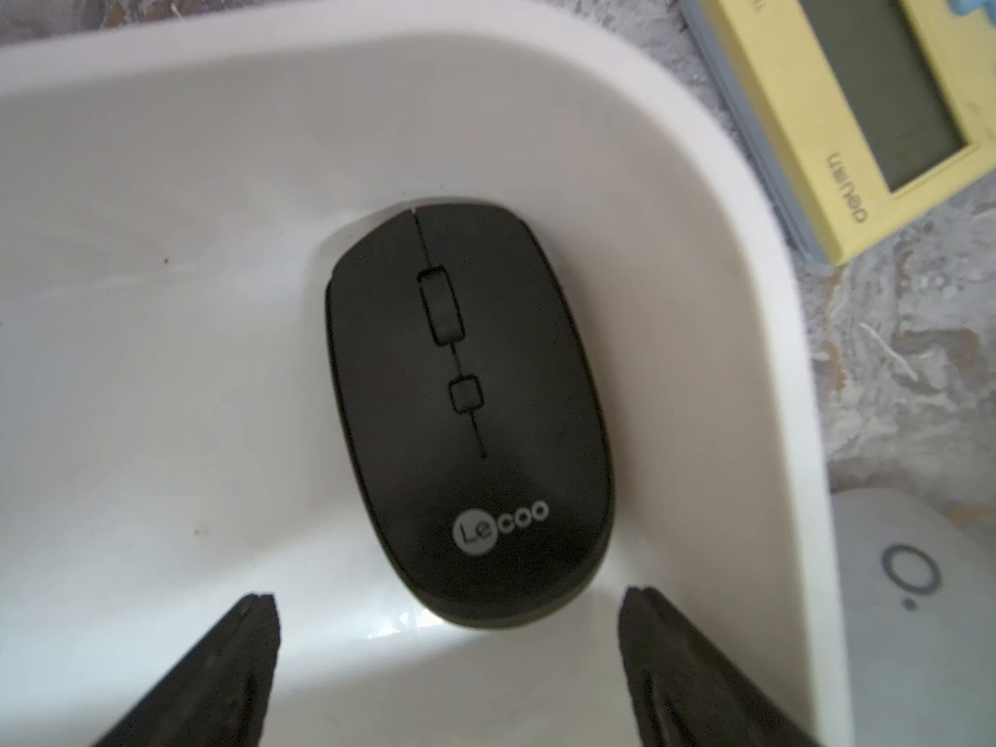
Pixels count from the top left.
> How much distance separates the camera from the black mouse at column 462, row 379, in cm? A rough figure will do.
10 cm
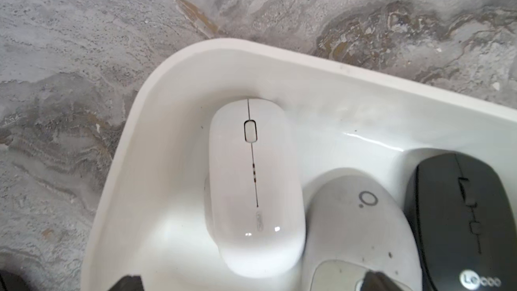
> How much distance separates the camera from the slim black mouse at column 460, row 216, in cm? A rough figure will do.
15 cm
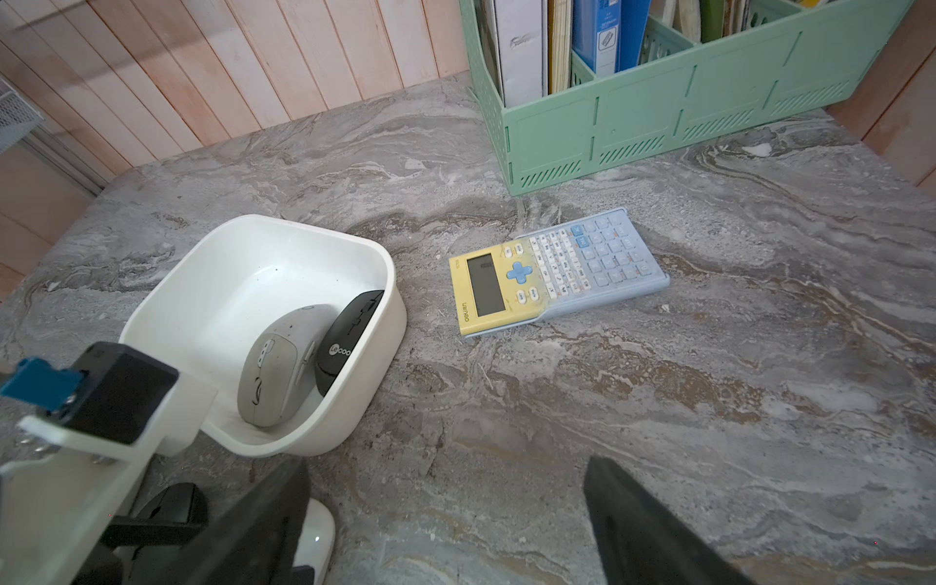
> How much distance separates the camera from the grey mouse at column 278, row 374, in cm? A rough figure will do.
27 cm
